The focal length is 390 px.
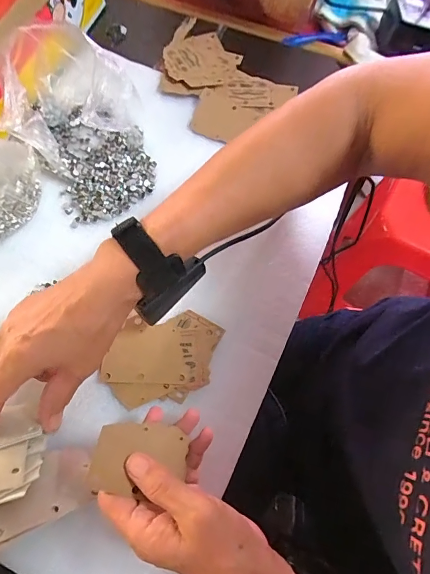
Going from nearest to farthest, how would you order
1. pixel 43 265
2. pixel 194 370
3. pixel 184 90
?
pixel 194 370, pixel 43 265, pixel 184 90

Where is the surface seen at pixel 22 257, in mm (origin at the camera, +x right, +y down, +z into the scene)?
(-195, -30, 387)

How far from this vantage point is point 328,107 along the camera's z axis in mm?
279

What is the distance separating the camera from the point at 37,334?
25.6cm

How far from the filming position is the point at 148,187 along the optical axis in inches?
16.64

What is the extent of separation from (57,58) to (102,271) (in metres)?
0.28

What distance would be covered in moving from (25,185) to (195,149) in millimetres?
190

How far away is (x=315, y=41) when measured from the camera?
576 millimetres

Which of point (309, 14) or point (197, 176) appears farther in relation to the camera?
point (309, 14)

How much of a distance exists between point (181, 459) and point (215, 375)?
0.08m

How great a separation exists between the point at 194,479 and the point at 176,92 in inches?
17.07

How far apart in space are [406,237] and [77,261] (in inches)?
24.76

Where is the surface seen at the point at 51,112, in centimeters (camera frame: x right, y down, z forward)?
(-18.2, -19.3, 43.6)

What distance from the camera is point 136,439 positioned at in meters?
0.28

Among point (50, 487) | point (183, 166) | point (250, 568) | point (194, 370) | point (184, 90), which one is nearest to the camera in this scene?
point (250, 568)

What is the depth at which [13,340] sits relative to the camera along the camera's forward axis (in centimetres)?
25.6

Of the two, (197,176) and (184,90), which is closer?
(197,176)

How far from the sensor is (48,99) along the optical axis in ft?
1.40

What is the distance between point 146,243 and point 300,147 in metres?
0.12

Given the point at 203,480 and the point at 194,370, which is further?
the point at 194,370

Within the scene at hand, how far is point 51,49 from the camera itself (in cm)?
40.1

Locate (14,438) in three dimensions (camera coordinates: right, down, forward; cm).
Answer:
(-15.4, 11.6, 28.3)

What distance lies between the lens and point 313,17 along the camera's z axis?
24.28 inches
